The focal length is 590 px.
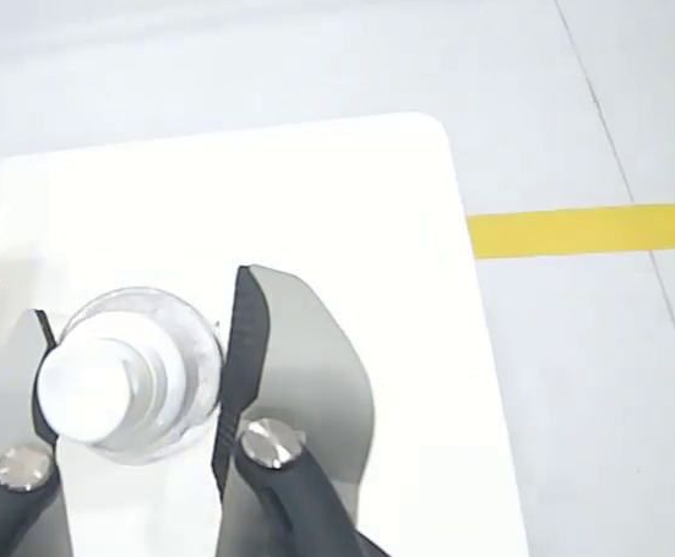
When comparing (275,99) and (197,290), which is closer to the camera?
(197,290)

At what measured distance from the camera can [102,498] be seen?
39.2 centimetres

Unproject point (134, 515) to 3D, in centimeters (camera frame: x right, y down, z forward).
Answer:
(-13.9, 17.0, 38.9)

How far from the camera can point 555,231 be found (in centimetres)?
122.3

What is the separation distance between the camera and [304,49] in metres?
1.45

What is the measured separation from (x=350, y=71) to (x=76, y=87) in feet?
2.18

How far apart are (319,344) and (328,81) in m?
1.37

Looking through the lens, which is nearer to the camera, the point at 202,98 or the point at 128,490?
the point at 128,490

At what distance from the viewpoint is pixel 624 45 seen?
4.877 ft

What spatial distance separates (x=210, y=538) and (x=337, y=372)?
0.34 metres

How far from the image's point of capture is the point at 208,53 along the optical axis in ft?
4.69

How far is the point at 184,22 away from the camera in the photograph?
58.27 inches

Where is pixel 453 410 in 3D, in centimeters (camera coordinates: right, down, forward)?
(7.5, 9.4, 43.5)

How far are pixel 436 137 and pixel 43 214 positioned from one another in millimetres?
350

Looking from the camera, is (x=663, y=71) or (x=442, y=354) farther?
(x=663, y=71)

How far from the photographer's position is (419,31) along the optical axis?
1.49 metres

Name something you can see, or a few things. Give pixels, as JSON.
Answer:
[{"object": "clear bottle", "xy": [90, 396]}]

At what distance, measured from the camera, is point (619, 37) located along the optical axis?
149.7 centimetres
